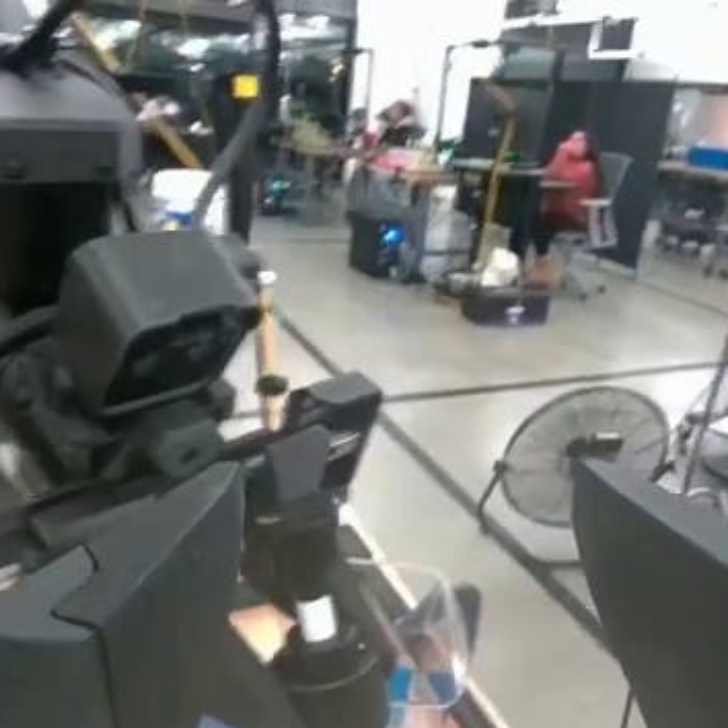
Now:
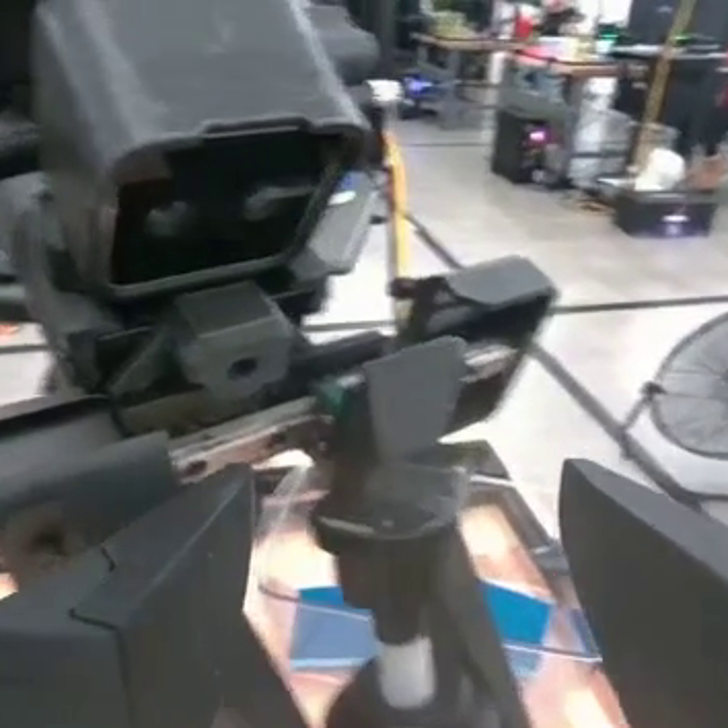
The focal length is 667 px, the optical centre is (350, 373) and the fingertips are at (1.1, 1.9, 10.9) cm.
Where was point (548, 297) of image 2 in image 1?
[379, 396]
